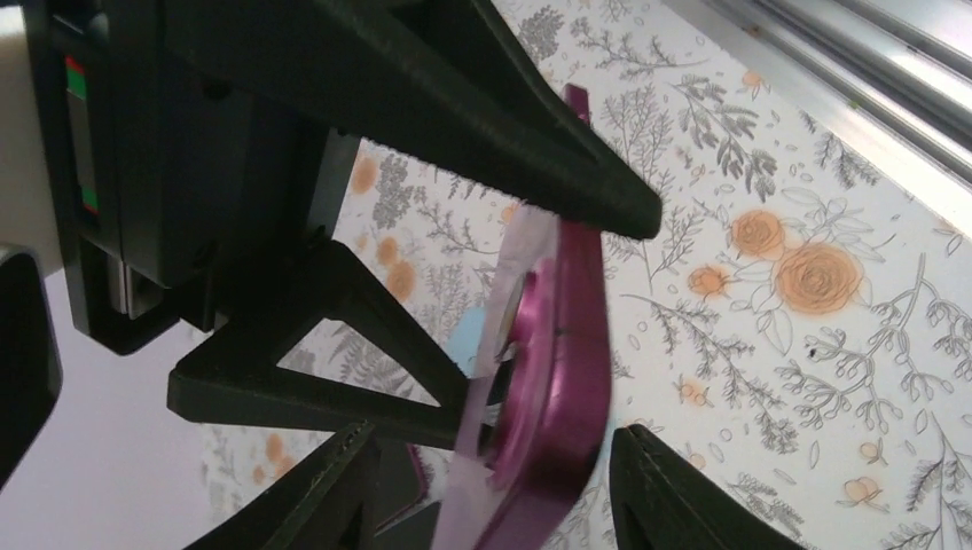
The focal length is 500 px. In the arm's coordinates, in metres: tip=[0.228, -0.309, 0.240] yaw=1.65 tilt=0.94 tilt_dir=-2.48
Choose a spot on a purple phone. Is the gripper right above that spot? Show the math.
Purple phone: at (538, 403)
Going straight down, the gripper lands at: (497, 453)
Error right in the image ≈ 0.030 m
Error up in the image ≈ 0.008 m
Image right, in the arm's axes = (cos(yaw), sin(yaw)) = (cos(1.65), sin(1.65)) = (-0.079, 0.997)
Image up, in the arm's axes = (-sin(yaw), cos(yaw)) = (-0.997, -0.079)
Move = error right × image right + error up × image up = 0.030 × (-0.079, 0.997) + 0.008 × (-0.997, -0.079) = (-0.010, 0.029) m
Goal = tip + move = (0.228, -0.309) + (-0.010, 0.029) = (0.218, -0.280) m
Length of the move = √((-0.010)² + 0.029²) = 0.031 m
Lined up (within 0.02 m)? 0.031 ≥ 0.02, so no
